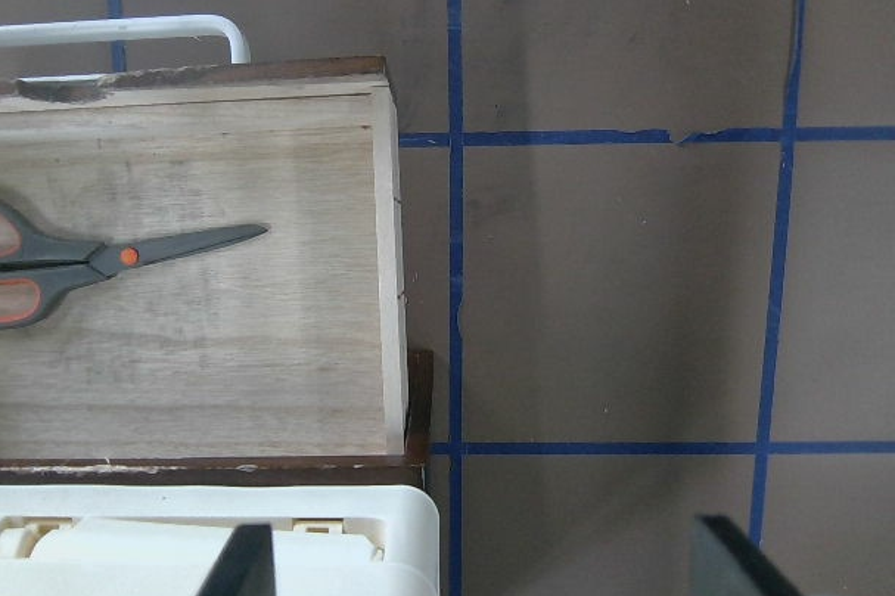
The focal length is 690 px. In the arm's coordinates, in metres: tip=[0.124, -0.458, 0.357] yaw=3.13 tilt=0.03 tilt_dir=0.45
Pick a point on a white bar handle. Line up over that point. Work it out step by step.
White bar handle: pixel (195, 24)
Where the gripper would land: (458, 305)
Offset right in the picture ≈ -0.136 m
Offset up in the picture ≈ 0.172 m
Picture right, in the arm's axes = (cos(yaw), sin(yaw)) = (cos(3.13), sin(3.13)) = (-1.000, 0.012)
Picture up, in the arm's axes = (-sin(yaw), cos(yaw)) = (-0.012, -1.000)
Move = offset right × picture right + offset up × picture up = -0.136 × (-1.000, 0.012) + 0.172 × (-0.012, -1.000) = (0.134, -0.174) m
Goal = tip + move = (0.124, -0.458) + (0.134, -0.174) = (0.258, -0.632) m
Distance to move = √(0.134² + (-0.174)²) = 0.220 m
Lined up to begin with (within 0.02 m)? 0.220 ≥ 0.02, so no
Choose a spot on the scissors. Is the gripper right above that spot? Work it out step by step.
Scissors: pixel (31, 267)
Where the gripper would land: (458, 305)
Offset right in the picture ≈ -0.249 m
Offset up in the picture ≈ 0.044 m
Picture right, in the arm's axes = (cos(yaw), sin(yaw)) = (cos(3.13), sin(3.13)) = (-1.000, 0.012)
Picture up, in the arm's axes = (-sin(yaw), cos(yaw)) = (-0.012, -1.000)
Move = offset right × picture right + offset up × picture up = -0.249 × (-1.000, 0.012) + 0.044 × (-0.012, -1.000) = (0.248, -0.047) m
Goal = tip + move = (0.124, -0.458) + (0.248, -0.047) = (0.372, -0.505) m
Distance to move = √(0.248² + (-0.047)²) = 0.252 m
Lined up (within 0.02 m)? 0.252 ≥ 0.02, so no
